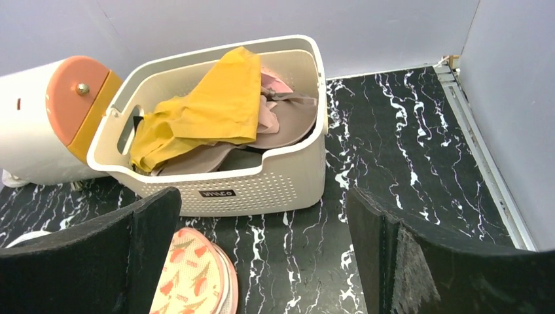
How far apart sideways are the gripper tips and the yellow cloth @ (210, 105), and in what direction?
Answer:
left by 9.3cm
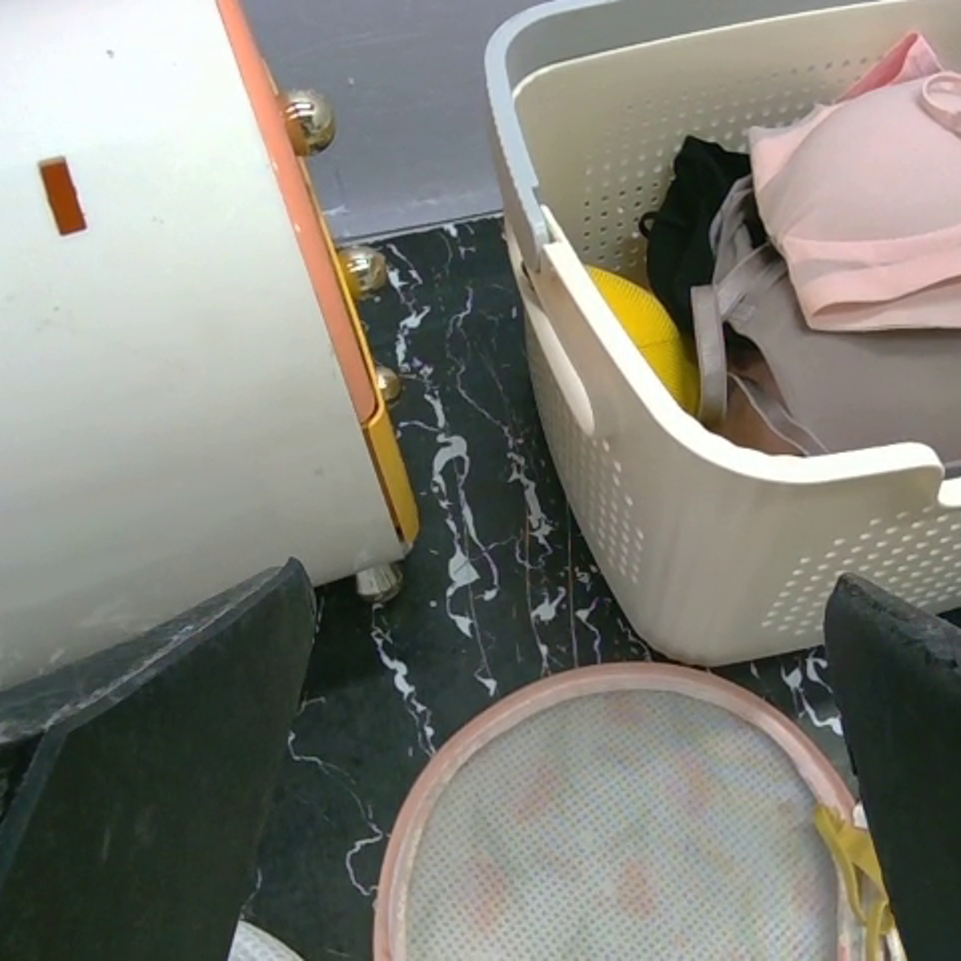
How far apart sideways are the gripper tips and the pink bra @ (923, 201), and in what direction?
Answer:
right by 14.5cm
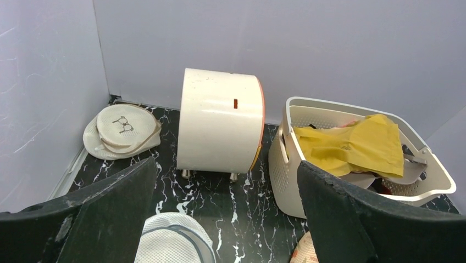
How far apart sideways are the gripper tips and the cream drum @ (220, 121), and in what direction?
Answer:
left by 1.7cm
